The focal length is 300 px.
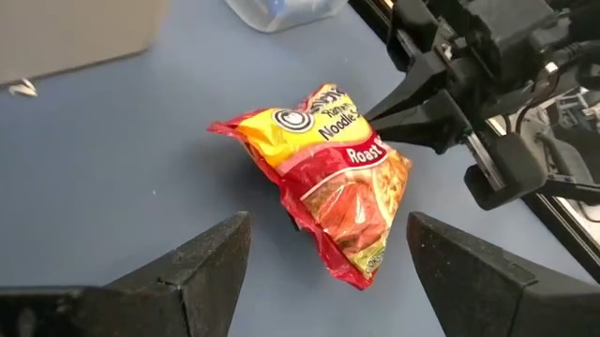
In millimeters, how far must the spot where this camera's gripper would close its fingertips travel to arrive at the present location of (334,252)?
45

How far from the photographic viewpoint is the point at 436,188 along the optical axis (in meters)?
0.317

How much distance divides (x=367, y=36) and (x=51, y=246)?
1.329 ft

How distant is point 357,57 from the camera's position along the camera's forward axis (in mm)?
360

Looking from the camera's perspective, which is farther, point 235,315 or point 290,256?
point 290,256

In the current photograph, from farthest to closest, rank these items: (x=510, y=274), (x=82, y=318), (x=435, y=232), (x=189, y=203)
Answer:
1. (x=189, y=203)
2. (x=435, y=232)
3. (x=510, y=274)
4. (x=82, y=318)

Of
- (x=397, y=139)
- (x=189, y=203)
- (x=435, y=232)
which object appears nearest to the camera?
(x=435, y=232)

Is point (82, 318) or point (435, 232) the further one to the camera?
point (435, 232)

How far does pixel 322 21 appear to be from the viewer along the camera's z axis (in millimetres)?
352

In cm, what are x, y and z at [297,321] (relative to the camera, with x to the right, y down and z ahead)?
(-0.3, 8.0, 16.1)

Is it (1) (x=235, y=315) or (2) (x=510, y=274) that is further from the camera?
(1) (x=235, y=315)

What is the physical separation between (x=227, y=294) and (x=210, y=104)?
145 millimetres

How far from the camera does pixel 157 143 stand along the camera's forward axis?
0.538 feet

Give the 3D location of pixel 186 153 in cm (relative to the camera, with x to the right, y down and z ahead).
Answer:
(-6.6, -1.0, 17.1)

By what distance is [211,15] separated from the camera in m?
0.243

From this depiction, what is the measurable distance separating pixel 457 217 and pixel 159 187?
286mm

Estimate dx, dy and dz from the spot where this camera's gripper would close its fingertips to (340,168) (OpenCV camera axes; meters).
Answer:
(0.010, -0.020, 0.048)

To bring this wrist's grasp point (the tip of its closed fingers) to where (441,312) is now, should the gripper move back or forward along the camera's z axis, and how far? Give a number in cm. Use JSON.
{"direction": "back", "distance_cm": 2.4}

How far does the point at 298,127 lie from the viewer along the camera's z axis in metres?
0.164

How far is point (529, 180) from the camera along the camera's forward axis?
7.54 inches

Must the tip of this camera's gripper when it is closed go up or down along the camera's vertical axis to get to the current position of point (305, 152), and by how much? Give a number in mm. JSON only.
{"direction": "up", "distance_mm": 29}

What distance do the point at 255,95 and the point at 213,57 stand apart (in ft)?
0.134

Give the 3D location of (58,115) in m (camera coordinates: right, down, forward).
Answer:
(-0.116, -0.027, 0.142)

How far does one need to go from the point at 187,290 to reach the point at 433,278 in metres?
0.068

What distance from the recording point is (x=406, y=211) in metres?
0.267

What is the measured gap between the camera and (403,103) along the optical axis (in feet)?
0.789

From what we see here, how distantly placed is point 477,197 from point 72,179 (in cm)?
26.3
